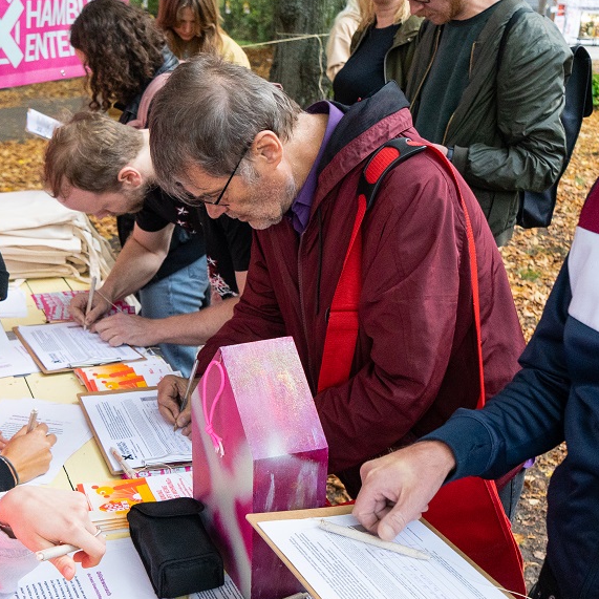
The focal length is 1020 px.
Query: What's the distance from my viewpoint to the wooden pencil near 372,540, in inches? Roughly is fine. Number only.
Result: 46
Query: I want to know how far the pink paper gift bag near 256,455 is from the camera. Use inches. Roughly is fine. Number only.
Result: 46
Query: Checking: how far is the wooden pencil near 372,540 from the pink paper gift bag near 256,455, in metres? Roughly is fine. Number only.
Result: 0.17
